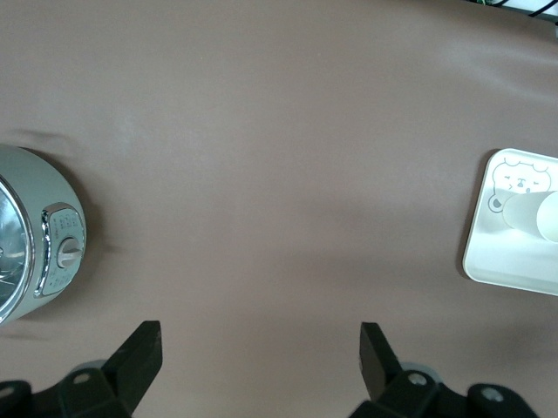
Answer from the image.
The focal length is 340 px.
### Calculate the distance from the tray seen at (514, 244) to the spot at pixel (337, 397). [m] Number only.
0.394

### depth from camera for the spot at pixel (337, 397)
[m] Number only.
0.572

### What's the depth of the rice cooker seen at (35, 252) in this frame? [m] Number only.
0.394

